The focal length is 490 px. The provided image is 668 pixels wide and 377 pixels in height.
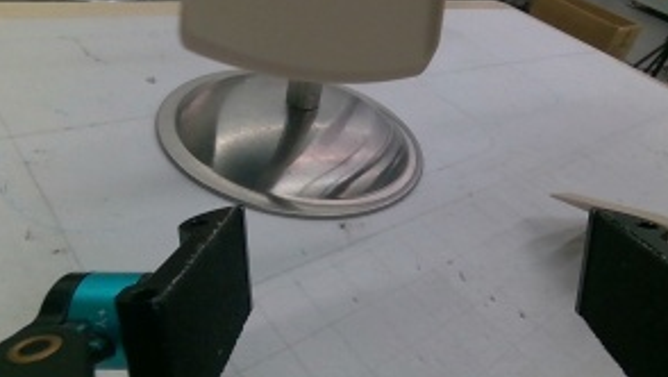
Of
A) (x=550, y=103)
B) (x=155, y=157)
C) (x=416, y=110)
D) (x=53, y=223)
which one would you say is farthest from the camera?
(x=550, y=103)

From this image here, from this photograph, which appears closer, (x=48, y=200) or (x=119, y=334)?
(x=119, y=334)

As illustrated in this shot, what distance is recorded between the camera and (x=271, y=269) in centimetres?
20.5

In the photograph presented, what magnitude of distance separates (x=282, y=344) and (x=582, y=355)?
0.128 m

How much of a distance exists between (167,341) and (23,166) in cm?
19.3

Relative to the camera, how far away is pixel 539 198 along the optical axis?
0.296 m

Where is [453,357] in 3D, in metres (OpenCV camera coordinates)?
(0.046, 0.066, 0.186)

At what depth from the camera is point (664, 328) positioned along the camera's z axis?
0.074 metres

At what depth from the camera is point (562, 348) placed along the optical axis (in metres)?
0.200

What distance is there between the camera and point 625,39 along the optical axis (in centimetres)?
185.3

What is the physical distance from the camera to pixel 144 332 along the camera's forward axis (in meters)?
0.069

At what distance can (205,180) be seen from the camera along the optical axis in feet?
0.776

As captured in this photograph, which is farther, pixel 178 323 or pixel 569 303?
pixel 569 303

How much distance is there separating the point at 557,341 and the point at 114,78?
0.278m

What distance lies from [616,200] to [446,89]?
156mm

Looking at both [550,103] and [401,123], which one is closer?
[401,123]

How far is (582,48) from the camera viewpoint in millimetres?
607

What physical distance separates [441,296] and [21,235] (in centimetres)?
16.9

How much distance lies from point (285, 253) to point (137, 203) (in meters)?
0.068

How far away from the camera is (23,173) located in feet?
0.726

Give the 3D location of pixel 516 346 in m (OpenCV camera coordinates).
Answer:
(0.076, 0.066, 0.197)

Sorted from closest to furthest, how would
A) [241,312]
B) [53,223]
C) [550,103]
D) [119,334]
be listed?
[119,334] < [241,312] < [53,223] < [550,103]

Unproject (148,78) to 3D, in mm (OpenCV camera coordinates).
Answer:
(-111, -66, 311)
